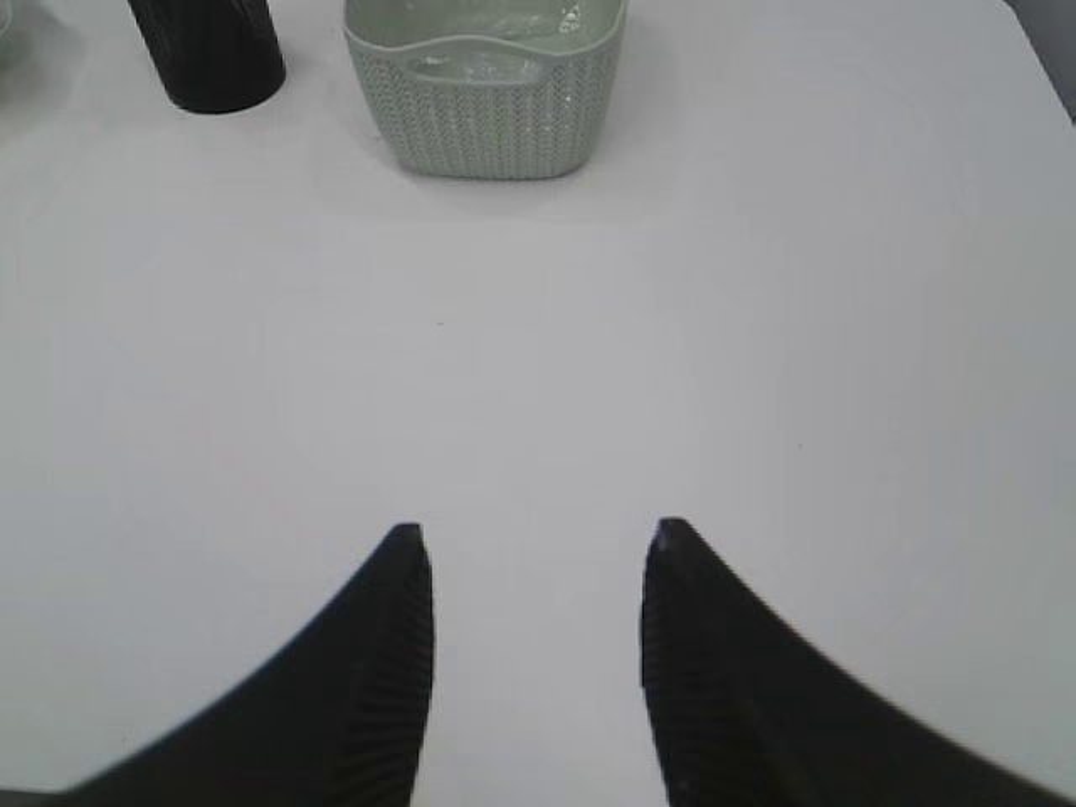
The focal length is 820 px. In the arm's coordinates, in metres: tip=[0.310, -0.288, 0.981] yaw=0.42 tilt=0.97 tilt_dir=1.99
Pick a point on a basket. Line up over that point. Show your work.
Basket: at (483, 88)
Going straight down, the gripper lands at: (527, 747)
Offset right in the picture: about -0.021 m
Offset up in the picture: about 0.307 m
Picture right, in the arm's axes = (cos(yaw), sin(yaw)) = (cos(0.42), sin(0.42)) = (0.913, 0.408)
Picture up, in the arm's axes = (-sin(yaw), cos(yaw)) = (-0.408, 0.913)
Move = offset right * picture right + offset up * picture up = -0.021 * (0.913, 0.408) + 0.307 * (-0.408, 0.913) = (-0.144, 0.272) m
New position = tip + move = (0.310, -0.288) + (-0.144, 0.272) = (0.166, -0.016) m
Distance to move = sqrt((-0.144)^2 + 0.272^2) = 0.308 m
Lined up already (within 0.02 m)? 0.308 >= 0.02, so no
